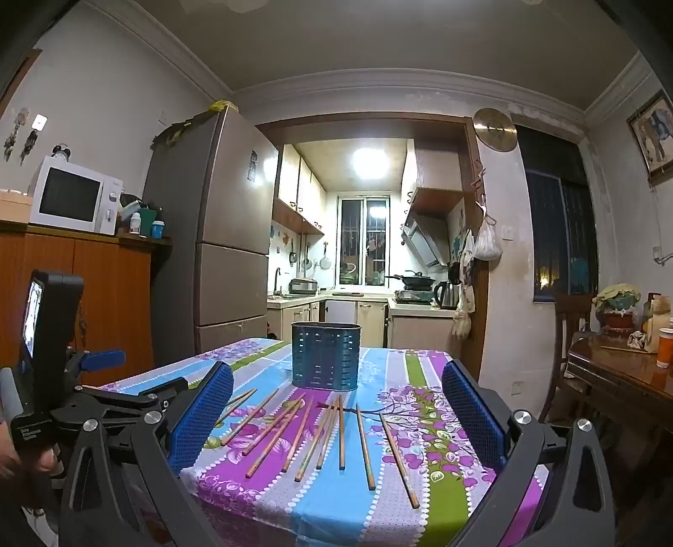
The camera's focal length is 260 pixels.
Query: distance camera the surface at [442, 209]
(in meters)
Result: 2.13
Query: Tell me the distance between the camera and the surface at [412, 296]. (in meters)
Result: 2.24
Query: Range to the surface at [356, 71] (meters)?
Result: 1.45
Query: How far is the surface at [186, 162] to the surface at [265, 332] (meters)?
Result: 1.04
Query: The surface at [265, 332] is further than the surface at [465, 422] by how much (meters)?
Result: 1.38
